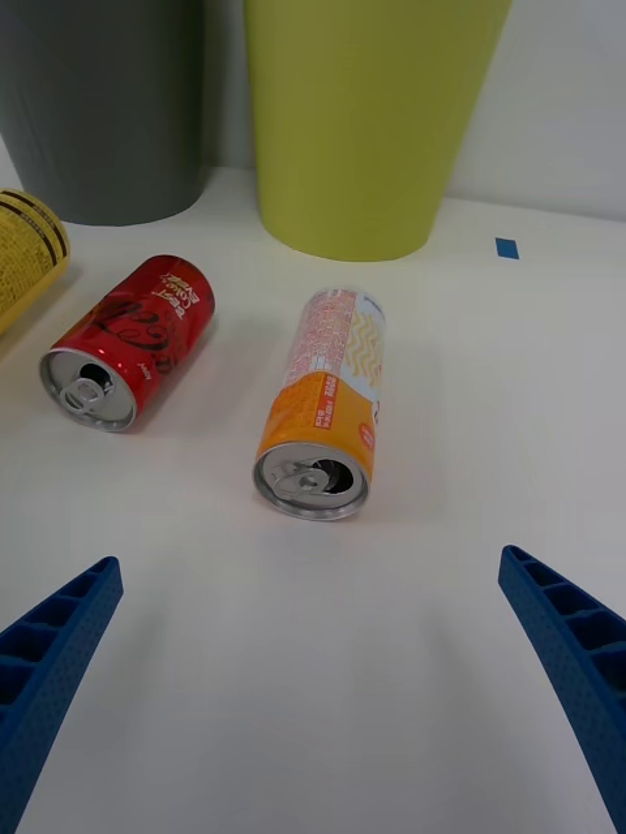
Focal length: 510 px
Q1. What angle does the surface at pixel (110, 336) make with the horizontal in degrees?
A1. Approximately 16°

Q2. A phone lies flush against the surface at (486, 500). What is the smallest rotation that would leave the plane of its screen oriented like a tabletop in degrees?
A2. Approximately 0°

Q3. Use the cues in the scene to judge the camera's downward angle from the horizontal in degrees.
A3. Approximately 45°

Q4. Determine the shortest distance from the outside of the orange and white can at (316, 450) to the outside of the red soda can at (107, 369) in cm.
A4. Approximately 5.9 cm

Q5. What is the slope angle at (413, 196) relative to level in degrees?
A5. Approximately 83°

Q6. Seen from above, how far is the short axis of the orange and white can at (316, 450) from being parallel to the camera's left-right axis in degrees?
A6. Approximately 3°

